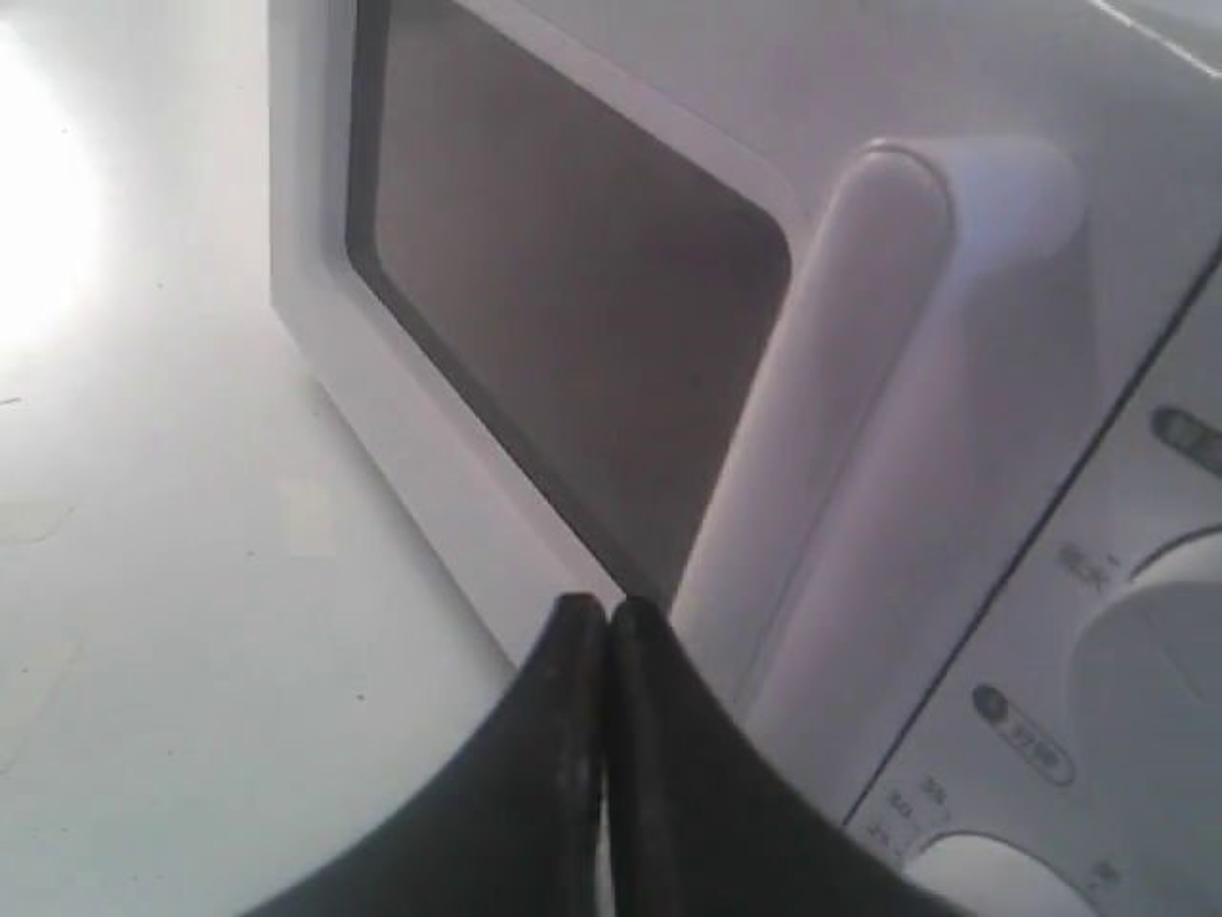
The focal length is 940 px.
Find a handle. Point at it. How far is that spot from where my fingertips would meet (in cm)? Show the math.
Where the fingertips would meet: at (604, 670), depth ≈ 12.0 cm
Handle: at (860, 383), depth ≈ 13.1 cm
Ahead = object depth - fingertip depth = 13.1 - 12.0 = 1.1 cm
Right of the fingertips ≈ 3.6 cm
Down from the fingertips ≈ -3.7 cm
Straight-line distance = sqrt(ahead^2 + right^2 + down^2) = sqrt(1.1^2 + 3.6^2 + (-3.7)^2) = 5.3 cm
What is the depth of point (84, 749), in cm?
27.3
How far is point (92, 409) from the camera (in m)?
0.384
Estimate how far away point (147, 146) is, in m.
0.566
